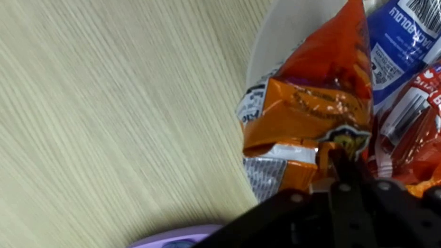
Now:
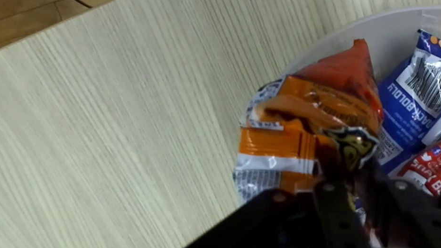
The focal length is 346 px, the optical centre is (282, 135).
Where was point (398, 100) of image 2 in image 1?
[400, 23]
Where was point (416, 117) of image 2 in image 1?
[417, 39]
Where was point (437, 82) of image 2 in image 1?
[438, 3]
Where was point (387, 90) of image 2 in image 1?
[389, 14]
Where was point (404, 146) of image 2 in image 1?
[405, 68]
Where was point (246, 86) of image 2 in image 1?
[249, 15]
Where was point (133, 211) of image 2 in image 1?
[143, 144]
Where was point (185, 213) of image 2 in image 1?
[193, 146]
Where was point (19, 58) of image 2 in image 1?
out of view
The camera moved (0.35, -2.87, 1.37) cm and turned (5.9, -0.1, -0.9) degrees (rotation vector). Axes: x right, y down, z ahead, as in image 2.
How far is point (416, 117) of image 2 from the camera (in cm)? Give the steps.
Match in image 1: (417, 39)
Lens distortion: small
Corrected for the turn = (417, 39) rotated by (-5.9, 0.1, 0.9) degrees = (416, 78)
Disparity in y = 78 - 117 = -39 px
Pixels from centre = 78 - 135 = -57 px
Depth = (focal length * move down - pixels from centre * move ahead) / disparity = (346 * (-2.87) - (-57) * 1.37) / (-39) = (-993.02 - (-78.09)) / (-39) = -914.93 / (-39) = 23.5 cm
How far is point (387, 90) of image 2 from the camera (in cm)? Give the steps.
Match in image 1: (389, 14)
Lens distortion: small
Corrected for the turn = (389, 14) rotated by (-5.9, 0.1, 0.9) degrees = (388, 54)
Disparity in y = 54 - 90 = -36 px
Pixels from centre = 54 - 135 = -81 px
Depth = (focal length * move down - pixels from centre * move ahead) / disparity = (346 * (-2.87) - (-81) * 1.37) / (-36) = (-993.02 - (-110.97)) / (-36) = -882.05 / (-36) = 24.5 cm
